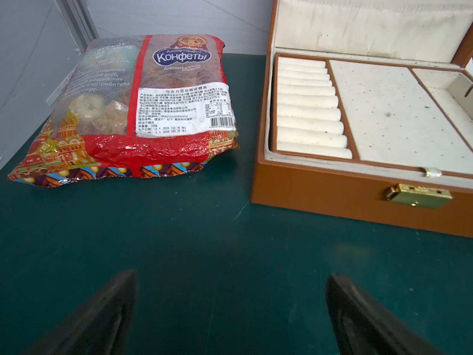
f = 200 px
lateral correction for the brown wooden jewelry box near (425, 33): right
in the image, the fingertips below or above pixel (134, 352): above
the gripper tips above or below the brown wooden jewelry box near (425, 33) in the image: below
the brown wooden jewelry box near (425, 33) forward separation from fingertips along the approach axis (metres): 0.212
